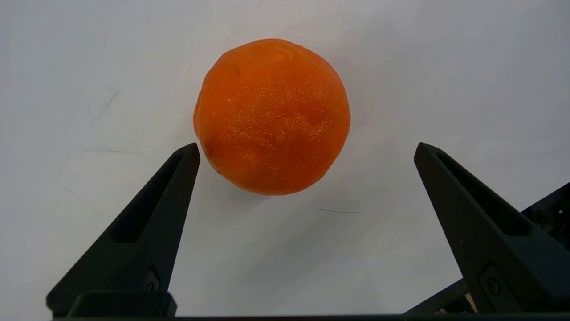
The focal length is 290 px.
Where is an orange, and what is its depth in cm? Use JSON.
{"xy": [271, 117], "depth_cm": 11.1}
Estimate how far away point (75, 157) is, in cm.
18.5
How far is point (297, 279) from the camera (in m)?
0.221
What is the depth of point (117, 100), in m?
0.175
